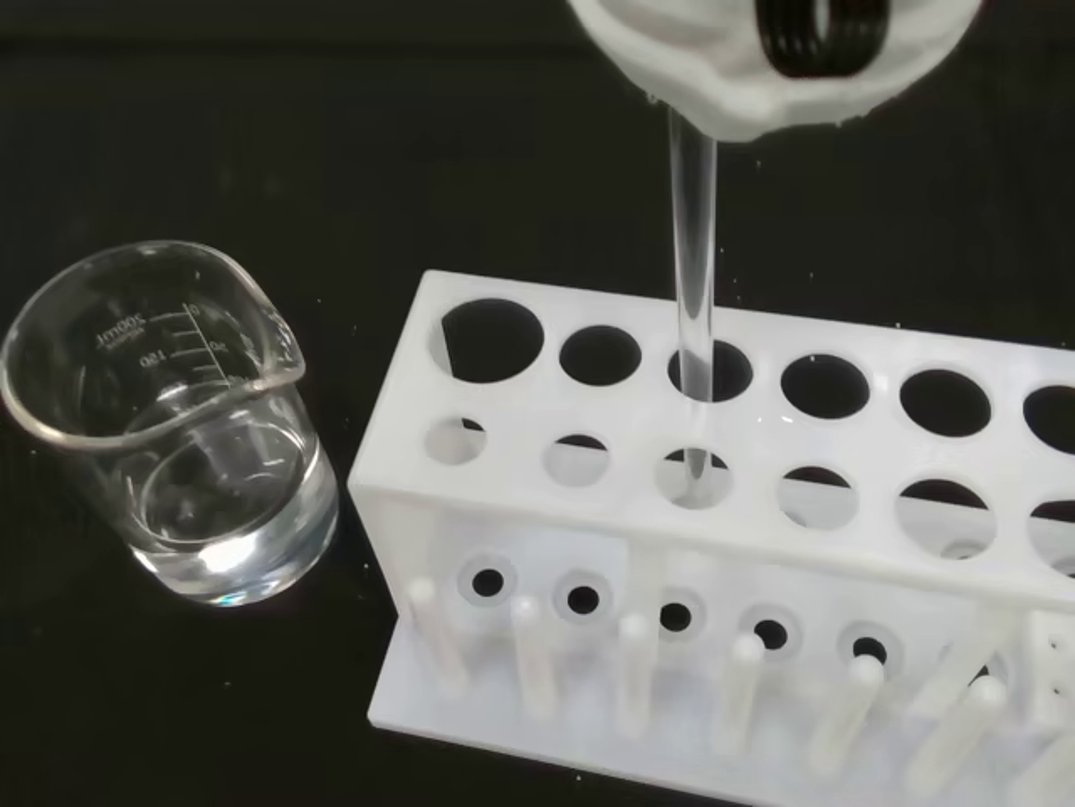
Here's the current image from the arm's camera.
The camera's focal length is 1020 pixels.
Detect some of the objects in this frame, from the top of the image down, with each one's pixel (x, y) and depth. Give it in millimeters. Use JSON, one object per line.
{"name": "glass beaker", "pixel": [162, 375], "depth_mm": 322}
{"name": "white test tube rack", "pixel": [840, 577], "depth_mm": 240}

